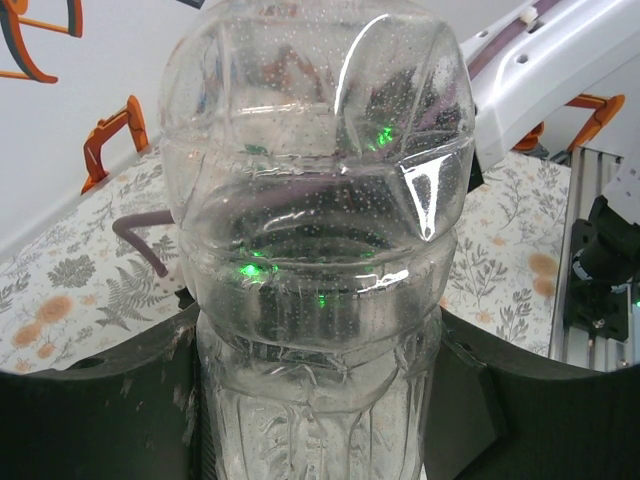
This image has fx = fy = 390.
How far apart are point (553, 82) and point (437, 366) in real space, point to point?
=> around 18.3 centimetres
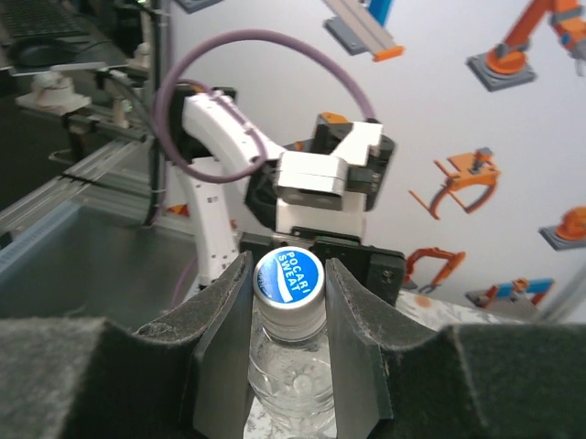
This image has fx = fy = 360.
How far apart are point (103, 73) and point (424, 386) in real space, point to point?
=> around 86.2 centimetres
